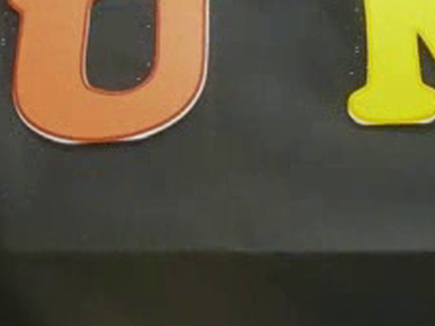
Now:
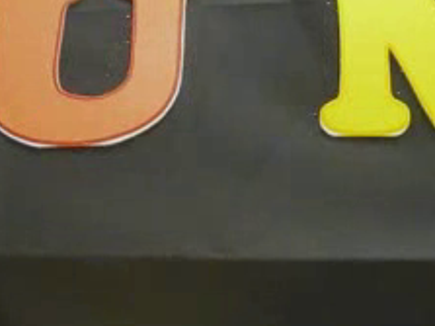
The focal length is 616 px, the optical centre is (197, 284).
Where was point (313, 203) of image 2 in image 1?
[345, 195]
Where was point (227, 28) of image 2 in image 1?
[252, 17]
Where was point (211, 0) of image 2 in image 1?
out of view
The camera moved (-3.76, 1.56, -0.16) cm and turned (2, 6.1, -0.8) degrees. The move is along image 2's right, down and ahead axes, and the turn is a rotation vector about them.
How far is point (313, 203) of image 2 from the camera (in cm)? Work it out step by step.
Same point in image 1: (345, 195)
Lens distortion: too large to triangulate
Depth by eye: about 66.4 cm
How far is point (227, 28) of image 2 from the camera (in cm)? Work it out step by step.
Same point in image 1: (252, 17)
Lens distortion: too large to triangulate
Depth by eye: about 68.6 cm
